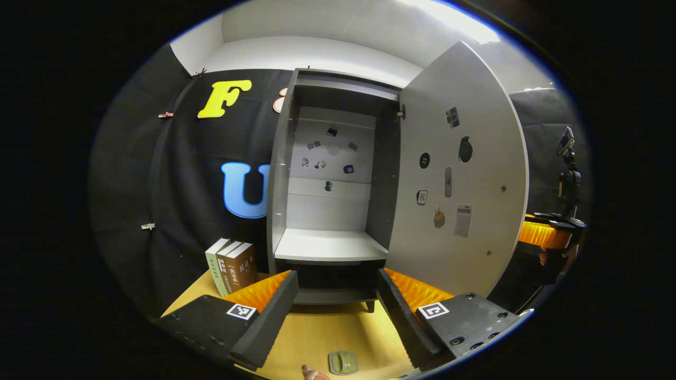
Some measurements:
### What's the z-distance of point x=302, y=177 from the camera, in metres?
0.706 metres

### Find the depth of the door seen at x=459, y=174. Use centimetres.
24.7 centimetres

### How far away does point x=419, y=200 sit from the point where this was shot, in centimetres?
36.6 centimetres

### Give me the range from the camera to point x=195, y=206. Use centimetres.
66.5 centimetres

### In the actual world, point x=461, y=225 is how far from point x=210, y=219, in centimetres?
100.6 centimetres

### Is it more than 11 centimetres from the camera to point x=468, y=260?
Yes

